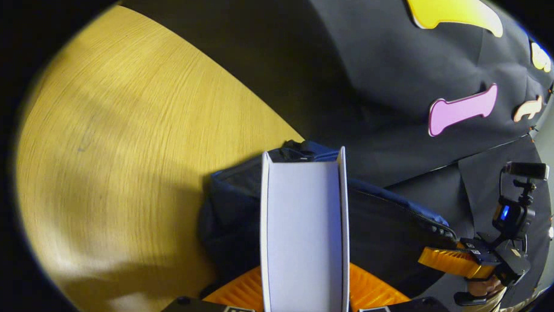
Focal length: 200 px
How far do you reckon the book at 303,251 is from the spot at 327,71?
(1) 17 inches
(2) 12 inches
(2)
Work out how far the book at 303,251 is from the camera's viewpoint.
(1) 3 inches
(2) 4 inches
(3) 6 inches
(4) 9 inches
(1)
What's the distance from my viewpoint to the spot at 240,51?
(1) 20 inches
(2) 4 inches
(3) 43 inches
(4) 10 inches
(4)
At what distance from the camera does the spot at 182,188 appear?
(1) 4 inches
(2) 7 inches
(2)
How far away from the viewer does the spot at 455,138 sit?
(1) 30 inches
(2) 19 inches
(2)
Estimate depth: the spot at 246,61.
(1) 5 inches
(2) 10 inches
(2)
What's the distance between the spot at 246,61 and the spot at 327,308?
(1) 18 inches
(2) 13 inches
(2)
